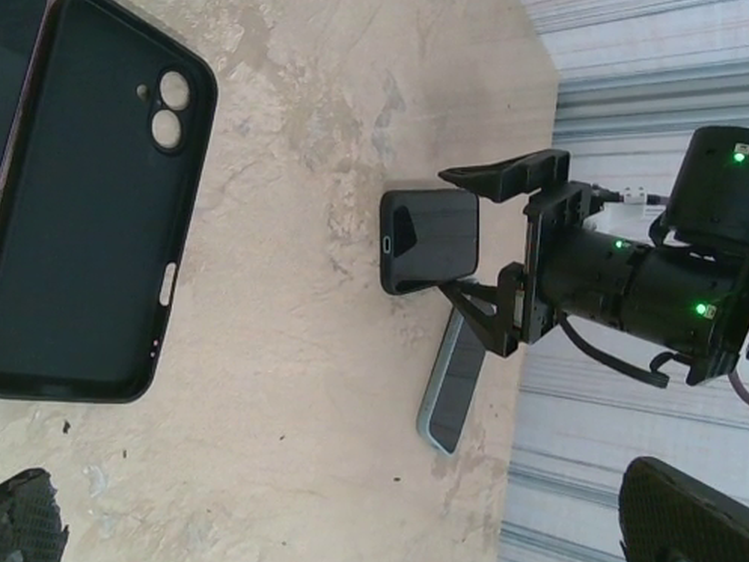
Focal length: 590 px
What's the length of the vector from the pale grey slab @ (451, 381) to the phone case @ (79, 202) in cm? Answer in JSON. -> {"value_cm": 36.2}
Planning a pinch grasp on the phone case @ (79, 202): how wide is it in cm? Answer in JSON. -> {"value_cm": 7.5}
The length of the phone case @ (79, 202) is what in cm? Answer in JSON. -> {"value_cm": 15.1}
